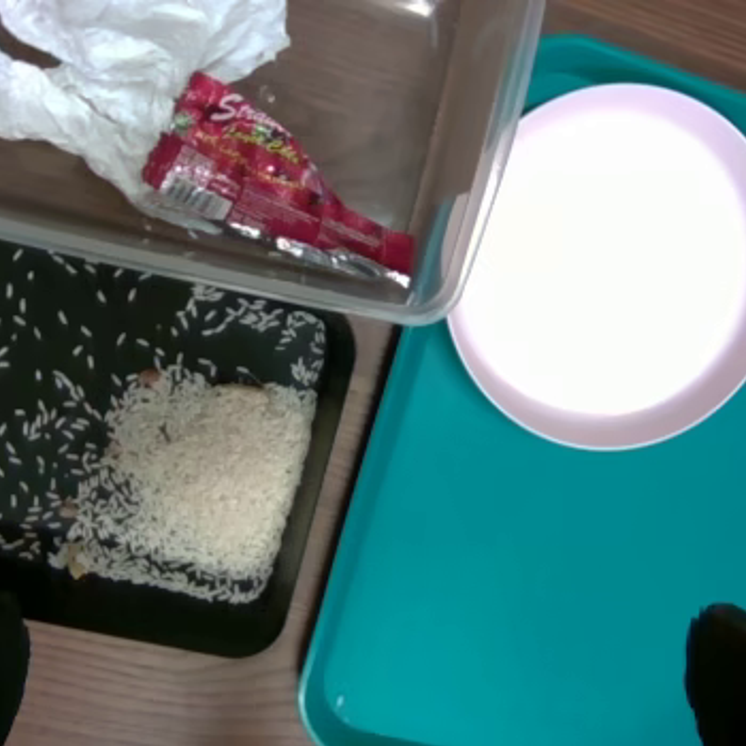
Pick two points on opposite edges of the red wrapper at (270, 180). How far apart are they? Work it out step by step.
Actual span ≈ 12.3 cm
Edges: (172, 131), (412, 252)
Span in pixels = sqrt((412 - 172)^2 + (252 - 131)^2) = 269 px
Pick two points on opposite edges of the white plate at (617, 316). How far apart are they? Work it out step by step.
Actual span ≈ 18.5 cm
Edges: (569, 443), (693, 101)
Span in pixels = sqrt((693 - 569)^2 + (443 - 101)^2) = 364 px
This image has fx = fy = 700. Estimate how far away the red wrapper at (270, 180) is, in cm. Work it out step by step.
Depth = focal length * actual span / span in pixels = 700 * 12.3 / 269 = 32.0 cm
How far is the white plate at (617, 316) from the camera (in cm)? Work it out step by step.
Depth = focal length * actual span / span in pixels = 700 * 18.5 / 364 = 35.6 cm
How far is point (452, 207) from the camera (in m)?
0.286
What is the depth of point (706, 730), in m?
0.091
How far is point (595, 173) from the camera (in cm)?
36.0
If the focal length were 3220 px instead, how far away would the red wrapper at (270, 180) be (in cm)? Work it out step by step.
Depth = focal length * actual span / span in pixels = 3220 * 12.3 / 269 = 147.2 cm
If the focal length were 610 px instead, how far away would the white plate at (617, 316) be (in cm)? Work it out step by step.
Depth = focal length * actual span / span in pixels = 610 * 18.5 / 364 = 31.0 cm
